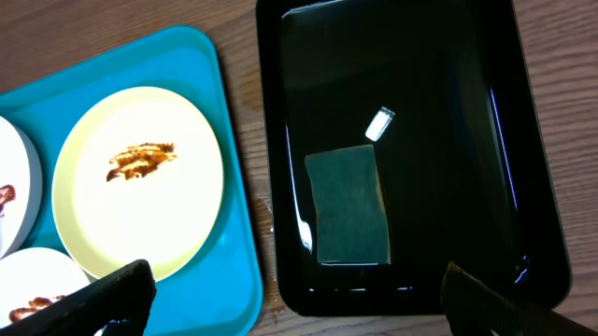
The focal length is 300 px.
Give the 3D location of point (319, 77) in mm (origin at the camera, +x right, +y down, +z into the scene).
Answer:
(20, -80, 272)

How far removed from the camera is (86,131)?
12.04 inches

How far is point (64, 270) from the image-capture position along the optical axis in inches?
11.77

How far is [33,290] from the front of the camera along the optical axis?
0.308 metres

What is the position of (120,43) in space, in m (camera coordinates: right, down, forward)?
(-0.197, -0.139, 0.337)

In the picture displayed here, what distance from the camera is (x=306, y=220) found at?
0.259m

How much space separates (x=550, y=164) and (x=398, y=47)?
0.488ft

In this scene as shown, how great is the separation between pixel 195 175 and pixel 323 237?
0.439 feet

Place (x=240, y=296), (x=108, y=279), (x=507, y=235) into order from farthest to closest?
1. (x=240, y=296)
2. (x=507, y=235)
3. (x=108, y=279)

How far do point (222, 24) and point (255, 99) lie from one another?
0.090m

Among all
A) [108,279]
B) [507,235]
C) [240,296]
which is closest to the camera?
[108,279]

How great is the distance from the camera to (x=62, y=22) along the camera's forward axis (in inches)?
14.25

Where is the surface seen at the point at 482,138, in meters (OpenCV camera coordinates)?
(0.146, -0.022, 0.236)

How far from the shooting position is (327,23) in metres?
0.275

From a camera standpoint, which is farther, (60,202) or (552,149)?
(60,202)

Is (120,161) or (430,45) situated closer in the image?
(430,45)

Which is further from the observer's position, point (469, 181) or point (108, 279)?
point (469, 181)

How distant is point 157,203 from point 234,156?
3.70 inches

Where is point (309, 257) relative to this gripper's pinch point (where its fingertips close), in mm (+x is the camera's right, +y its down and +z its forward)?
(11, 41, 159)

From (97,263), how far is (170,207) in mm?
89

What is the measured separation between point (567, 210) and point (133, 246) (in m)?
0.370

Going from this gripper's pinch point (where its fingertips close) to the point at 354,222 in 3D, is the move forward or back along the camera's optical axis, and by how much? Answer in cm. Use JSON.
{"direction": "forward", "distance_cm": 15.4}

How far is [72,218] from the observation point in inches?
12.07

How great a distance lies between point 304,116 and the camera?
10.70 inches

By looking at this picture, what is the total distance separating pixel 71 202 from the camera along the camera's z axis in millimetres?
309

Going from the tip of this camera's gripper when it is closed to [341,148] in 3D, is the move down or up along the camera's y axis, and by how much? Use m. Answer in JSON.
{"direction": "up", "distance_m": 0.050}

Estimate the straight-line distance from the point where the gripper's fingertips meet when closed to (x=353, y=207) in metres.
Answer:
0.163
